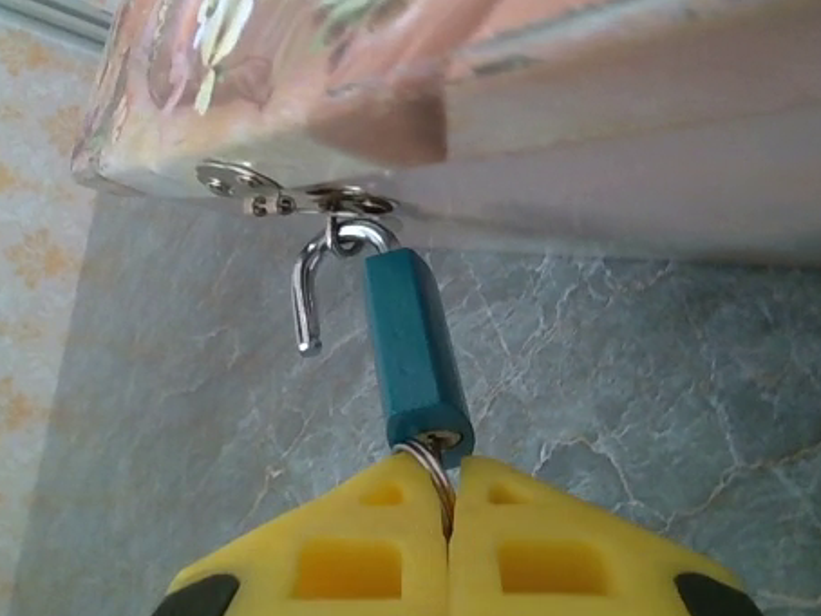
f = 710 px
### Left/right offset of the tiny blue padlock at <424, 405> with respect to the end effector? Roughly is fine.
Left 4 mm.

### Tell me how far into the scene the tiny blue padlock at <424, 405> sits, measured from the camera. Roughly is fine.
Around 94 mm.

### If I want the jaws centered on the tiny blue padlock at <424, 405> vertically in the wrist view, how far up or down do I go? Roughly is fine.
Up 11 mm.

